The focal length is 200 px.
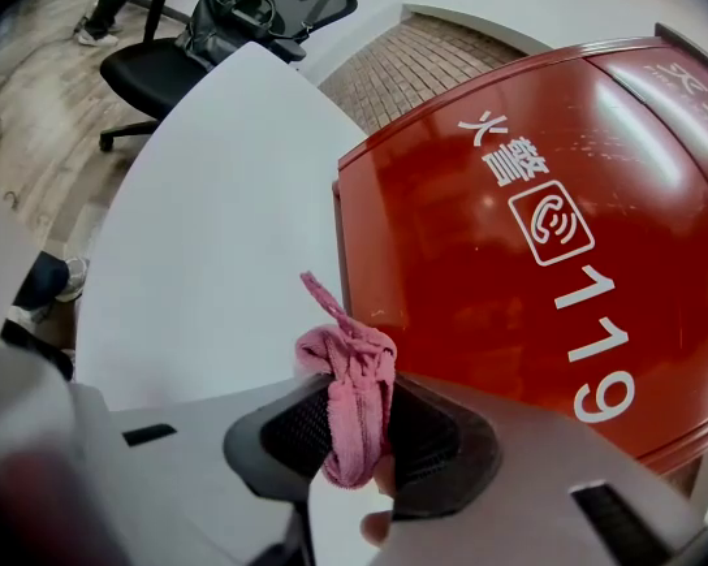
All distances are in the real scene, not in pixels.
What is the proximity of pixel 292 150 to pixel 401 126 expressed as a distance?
12.2cm

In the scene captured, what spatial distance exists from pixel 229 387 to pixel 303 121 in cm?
31.3

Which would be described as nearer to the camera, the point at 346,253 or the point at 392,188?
the point at 392,188

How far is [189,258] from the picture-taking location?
0.328 ft

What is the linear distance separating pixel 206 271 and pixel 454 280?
6.01 inches

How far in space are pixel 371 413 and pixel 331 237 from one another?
0.16 meters

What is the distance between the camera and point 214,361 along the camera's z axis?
0.320 feet

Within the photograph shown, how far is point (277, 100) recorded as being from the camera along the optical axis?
19.3cm

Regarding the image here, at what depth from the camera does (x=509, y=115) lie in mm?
93

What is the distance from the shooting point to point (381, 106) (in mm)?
812

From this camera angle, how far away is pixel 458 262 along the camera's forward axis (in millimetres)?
110

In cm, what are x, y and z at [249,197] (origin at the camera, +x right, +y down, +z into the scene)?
(-8.5, -6.8, 14.0)

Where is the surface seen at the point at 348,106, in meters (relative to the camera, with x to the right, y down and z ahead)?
(-0.052, -1.160, 1.018)

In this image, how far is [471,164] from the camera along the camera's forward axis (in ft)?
0.36

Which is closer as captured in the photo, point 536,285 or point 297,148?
point 536,285

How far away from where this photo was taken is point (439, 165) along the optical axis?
0.13 metres

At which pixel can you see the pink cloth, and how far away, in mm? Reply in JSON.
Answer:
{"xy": [350, 389], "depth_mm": 88}

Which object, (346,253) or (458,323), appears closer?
(458,323)
